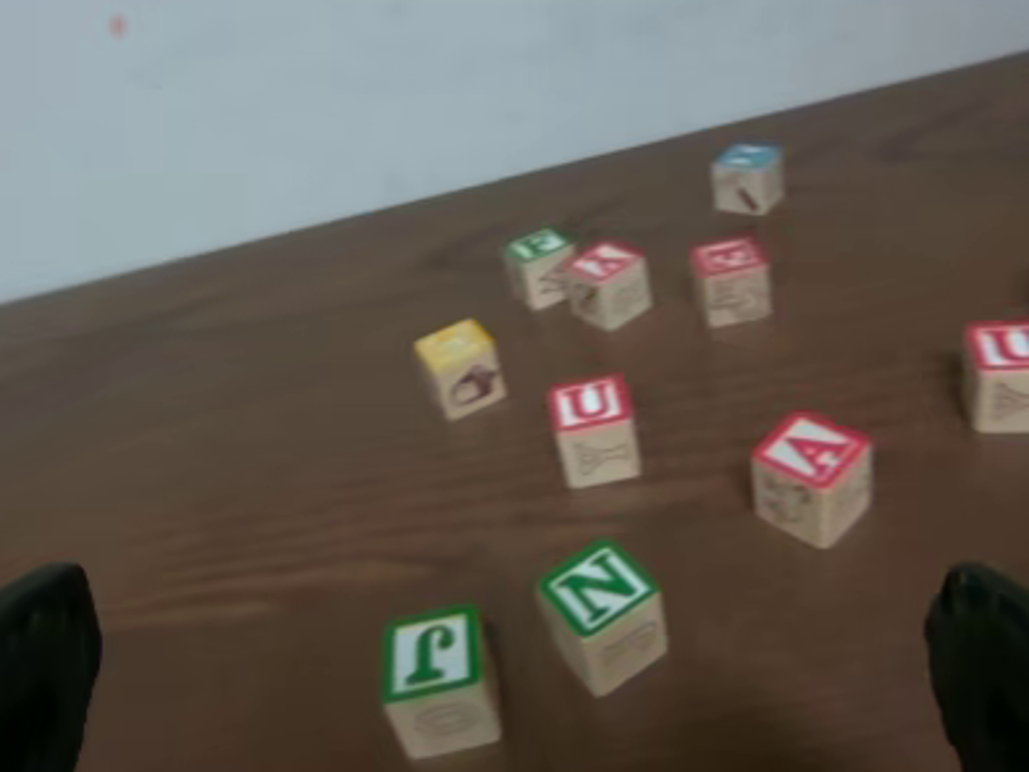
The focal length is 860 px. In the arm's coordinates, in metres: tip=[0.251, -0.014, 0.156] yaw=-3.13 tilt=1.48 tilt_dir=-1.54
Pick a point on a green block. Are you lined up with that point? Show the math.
Green block: pixel (599, 584)
Going straight down, the gripper lands: below the image
Offset right in the image ≈ 0.002 m
Offset up in the image ≈ 0.118 m
Image right, in the arm's axes = (cos(yaw), sin(yaw)) = (cos(-3.13), sin(-3.13)) = (-1.000, -0.012)
Image up, in the arm's axes = (-sin(yaw), cos(yaw)) = (0.012, -1.000)
Move = offset right × image right + offset up × image up = 0.002 × (-1.000, -0.012) + 0.118 × (0.012, -1.000) = (-0.001, -0.118) m
Goal = tip + move = (0.251, -0.014) + (-0.001, -0.118) = (0.250, -0.132) m
Length of the move = √((-0.001)² + (-0.118)²) = 0.118 m
Lined up (within 0.02 m)? 0.118 ≥ 0.02, so no
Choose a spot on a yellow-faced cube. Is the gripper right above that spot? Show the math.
Yellow-faced cube: pixel (455, 350)
Going straight down, the gripper lands: below the image
Offset right in the image ≈ -0.052 m
Offset up in the image ≈ 0.262 m
Image right, in the arm's axes = (cos(yaw), sin(yaw)) = (cos(-3.13), sin(-3.13)) = (-1.000, -0.012)
Image up, in the arm's axes = (-sin(yaw), cos(yaw)) = (0.012, -1.000)
Move = offset right × image right + offset up × image up = -0.052 × (-1.000, -0.012) + 0.262 × (0.012, -1.000) = (0.055, -0.261) m
Goal = tip + move = (0.251, -0.014) + (0.055, -0.261) = (0.306, -0.275) m
Length of the move = √(0.055² + (-0.261)²) = 0.267 m
Lined up (within 0.02 m)? 0.267 ≥ 0.02, so no
